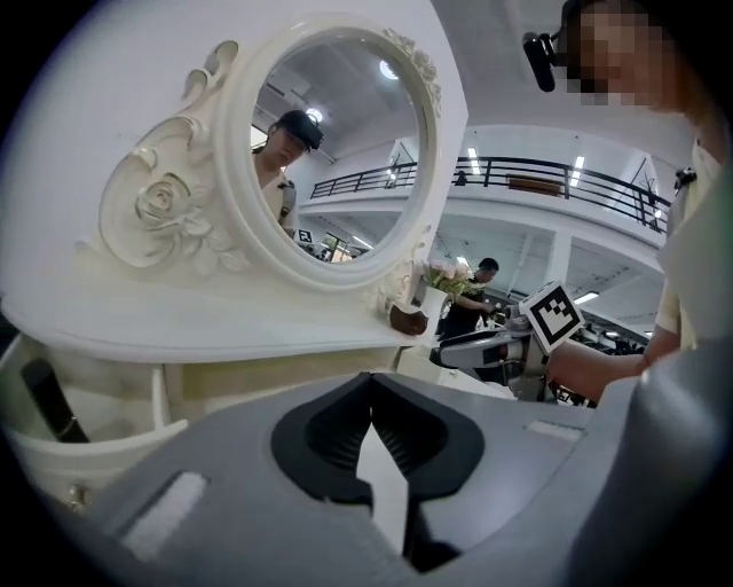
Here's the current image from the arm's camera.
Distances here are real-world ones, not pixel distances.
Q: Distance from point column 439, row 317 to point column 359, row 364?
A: 357mm
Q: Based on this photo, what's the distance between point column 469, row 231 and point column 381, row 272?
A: 3265mm
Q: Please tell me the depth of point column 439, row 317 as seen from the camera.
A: 592mm
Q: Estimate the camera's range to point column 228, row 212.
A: 170mm
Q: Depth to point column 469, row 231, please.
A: 2890mm
